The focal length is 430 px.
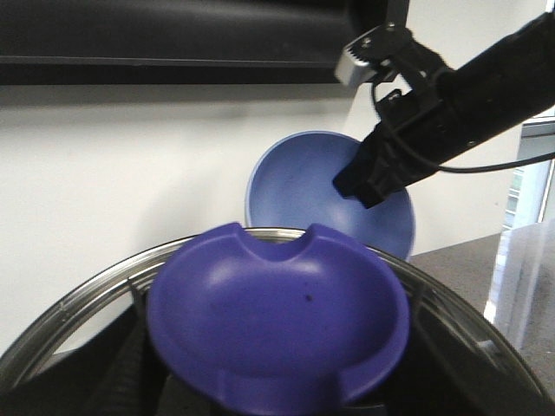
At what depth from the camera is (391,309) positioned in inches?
3.46

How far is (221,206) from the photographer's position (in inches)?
21.33

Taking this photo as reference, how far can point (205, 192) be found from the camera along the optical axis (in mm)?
525

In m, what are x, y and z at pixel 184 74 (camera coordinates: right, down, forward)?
(-0.089, -0.110, 0.406)

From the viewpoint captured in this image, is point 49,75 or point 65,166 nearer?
point 49,75

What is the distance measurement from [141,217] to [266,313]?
43.2cm

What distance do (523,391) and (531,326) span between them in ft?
1.95

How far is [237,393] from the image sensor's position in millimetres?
66

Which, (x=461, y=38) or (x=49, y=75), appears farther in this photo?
(x=461, y=38)

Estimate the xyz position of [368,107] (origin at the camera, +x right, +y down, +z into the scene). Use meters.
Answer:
(0.128, -0.118, 0.603)

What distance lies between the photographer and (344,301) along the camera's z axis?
3.78 inches

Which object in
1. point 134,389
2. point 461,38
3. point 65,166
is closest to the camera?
point 134,389

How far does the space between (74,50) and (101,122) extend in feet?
0.30

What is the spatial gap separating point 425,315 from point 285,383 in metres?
0.03

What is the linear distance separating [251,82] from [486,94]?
23.6 cm

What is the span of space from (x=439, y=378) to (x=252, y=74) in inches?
15.92

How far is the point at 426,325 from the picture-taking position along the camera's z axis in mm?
81

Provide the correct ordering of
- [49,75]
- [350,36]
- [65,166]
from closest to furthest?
[49,75], [65,166], [350,36]

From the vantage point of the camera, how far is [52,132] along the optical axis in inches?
16.79

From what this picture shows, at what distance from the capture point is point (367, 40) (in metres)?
0.30

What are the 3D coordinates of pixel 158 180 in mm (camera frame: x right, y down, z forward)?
(-138, -12, 493)

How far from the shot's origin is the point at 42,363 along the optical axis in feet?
0.44
